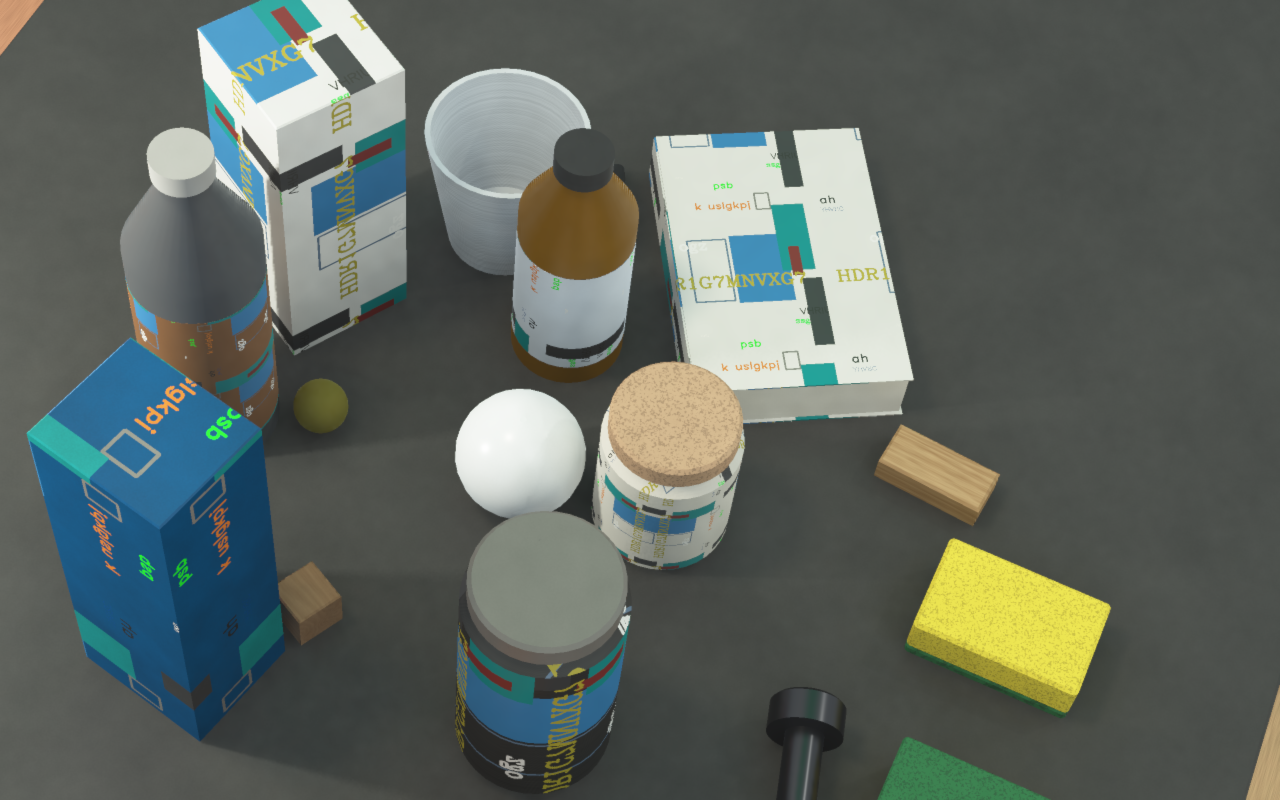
Camera distance of the book at pixel (x=780, y=272)?
Answer:
about 125.0 cm
So which is further, the bottle at pixel (x=573, y=262) or the jar at pixel (x=540, y=651)?
Answer:
the bottle
hey which is further back, the point at (x=569, y=520) or the point at (x=454, y=121)
Answer:
the point at (x=454, y=121)
What distance is there between the point at (x=1122, y=379) and the jar at pixel (x=540, y=651)?
Answer:
about 43.9 cm
